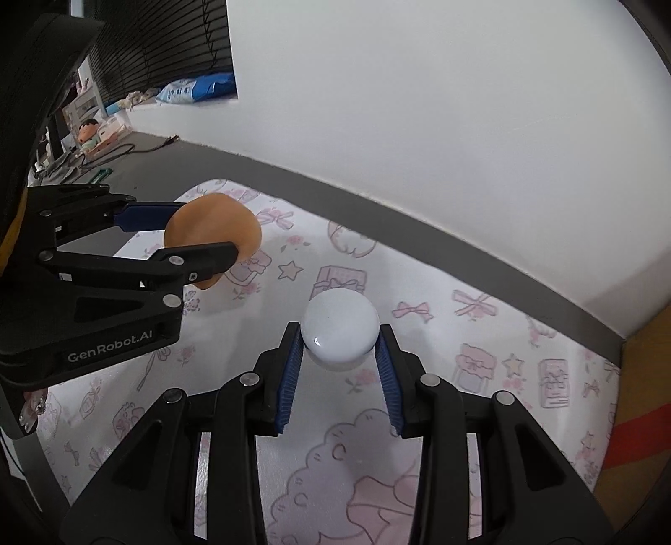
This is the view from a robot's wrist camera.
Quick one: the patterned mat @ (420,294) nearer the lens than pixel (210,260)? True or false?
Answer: false
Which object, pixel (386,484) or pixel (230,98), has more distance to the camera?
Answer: pixel (230,98)
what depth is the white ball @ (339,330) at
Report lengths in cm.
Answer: 10.1 centimeters
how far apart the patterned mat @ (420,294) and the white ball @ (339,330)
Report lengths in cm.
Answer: 10.4 centimeters
